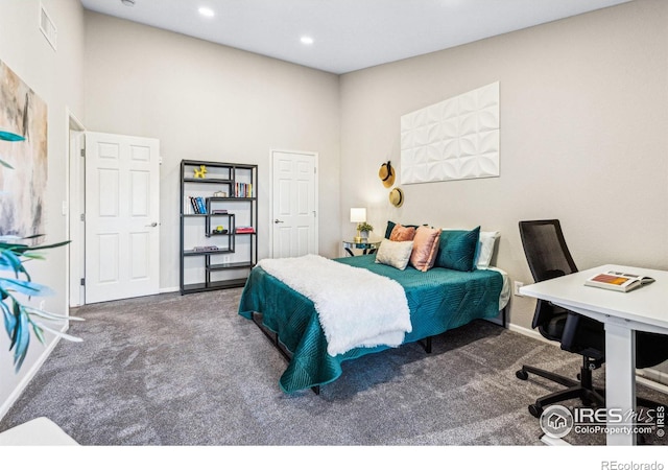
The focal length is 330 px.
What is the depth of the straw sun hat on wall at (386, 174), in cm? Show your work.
Edges: (387, 161), (387, 188)
Real size ≈ 38.4 cm
Apparent size = 188 - 161 = 27 px
Distance from the camera = focal length * real size / apparent size = 330 * 38.4 / 27 = 469.3 cm
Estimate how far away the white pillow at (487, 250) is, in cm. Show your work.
Edges: (490, 231), (484, 268)
Real size ≈ 36.9 cm
Apparent size = sqrt((490 - 484)^2 + (268 - 231)^2) = 37 px
Distance from the camera = focal length * real size / apparent size = 330 * 36.9 / 37 = 329.1 cm
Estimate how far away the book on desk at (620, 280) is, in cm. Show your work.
Edges: (585, 284), (655, 280)
Real size ≈ 37.7 cm
Apparent size = sqrt((655 - 585)^2 + (284 - 280)^2) = 70 px
Distance from the camera = focal length * real size / apparent size = 330 * 37.7 / 70 = 177.7 cm
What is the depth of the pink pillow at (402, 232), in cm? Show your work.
Edges: (390, 232), (415, 232)
Real size ≈ 28.0 cm
Apparent size = 415 - 390 = 25 px
Distance from the camera = focal length * real size / apparent size = 330 * 28.0 / 25 = 369.6 cm
